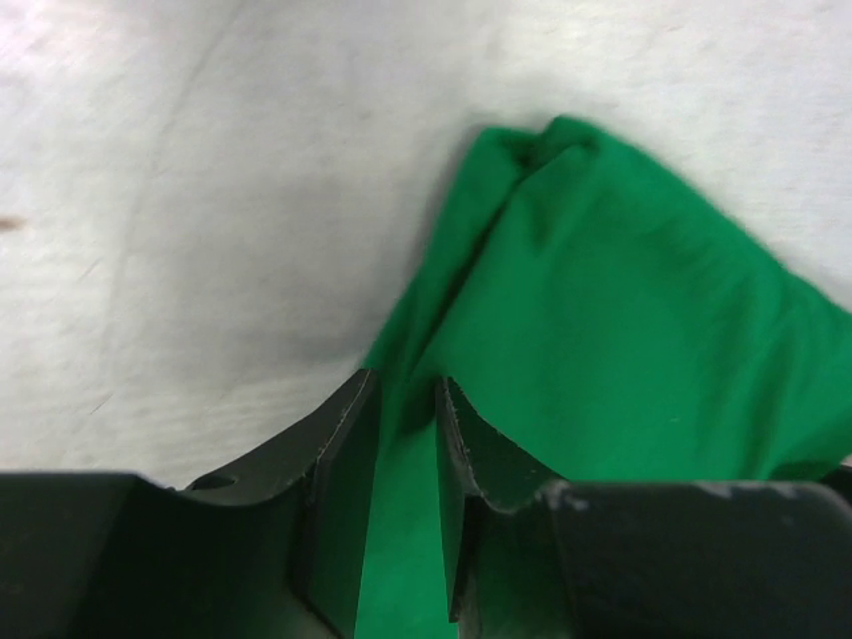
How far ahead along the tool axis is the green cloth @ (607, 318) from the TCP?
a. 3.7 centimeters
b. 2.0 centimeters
a
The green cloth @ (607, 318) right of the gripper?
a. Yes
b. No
a
